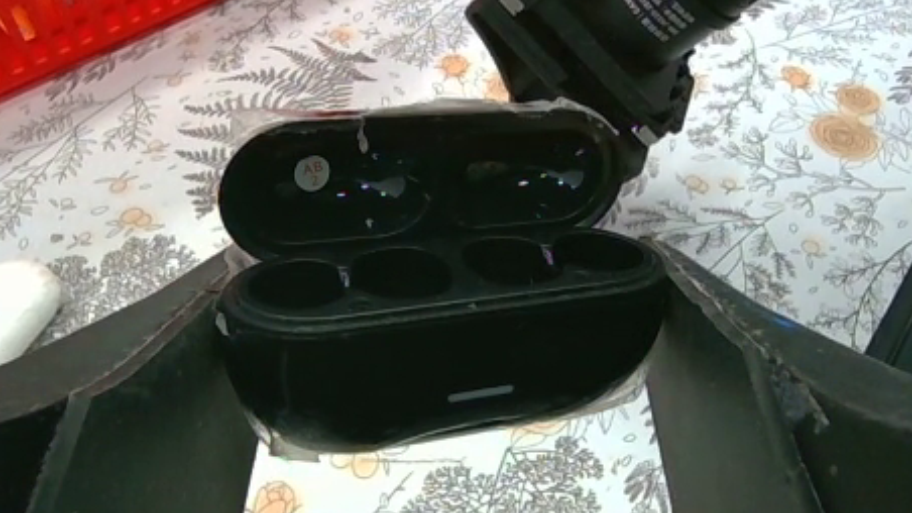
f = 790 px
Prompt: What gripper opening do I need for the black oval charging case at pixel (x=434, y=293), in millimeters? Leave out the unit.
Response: 66

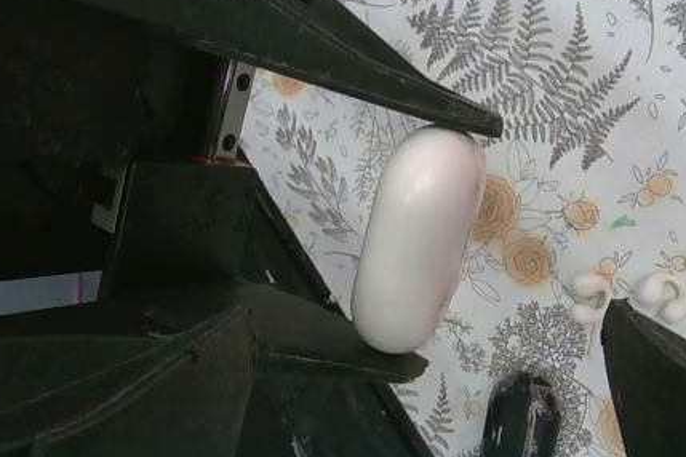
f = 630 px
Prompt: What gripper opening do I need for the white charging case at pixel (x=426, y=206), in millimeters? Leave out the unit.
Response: 26

